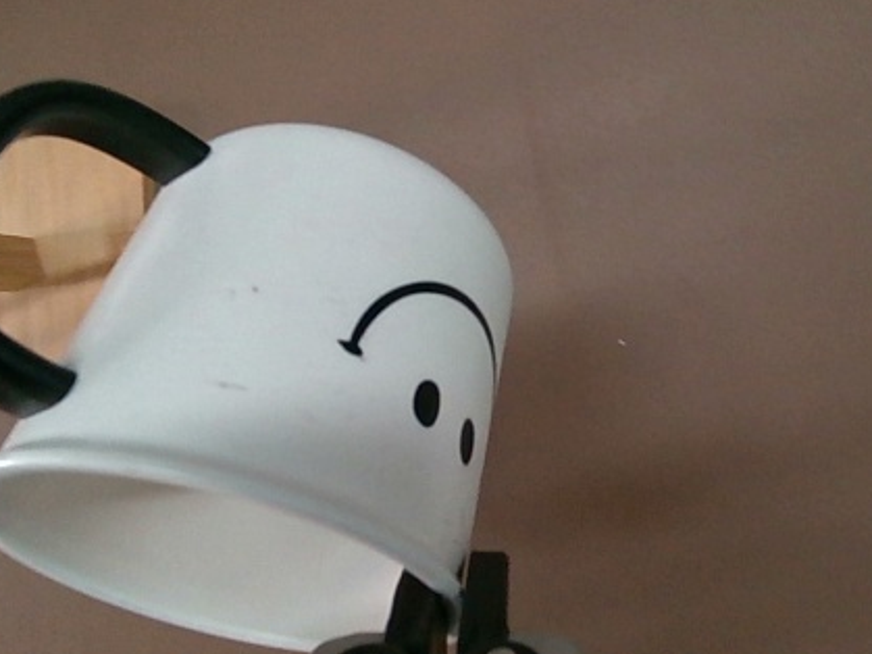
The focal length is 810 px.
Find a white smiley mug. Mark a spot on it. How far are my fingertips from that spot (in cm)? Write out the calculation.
Where the fingertips would meet: at (457, 599), depth ~ 16.4 cm
White smiley mug: at (254, 440), depth ~ 12.2 cm
Forward = object depth - fingertip depth = 12.2 - 16.4 = -4.2 cm
Right of the fingertips ~ -2.8 cm
Down from the fingertips ~ -4.0 cm
Total distance = sqrt(forward**2 + right**2 + down**2) = sqrt((-4.2)**2 + (-2.8)**2 + (-4.0)**2) = 6.4 cm
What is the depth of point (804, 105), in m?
0.421
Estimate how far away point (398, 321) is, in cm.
14.5
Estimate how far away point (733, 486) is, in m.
0.421
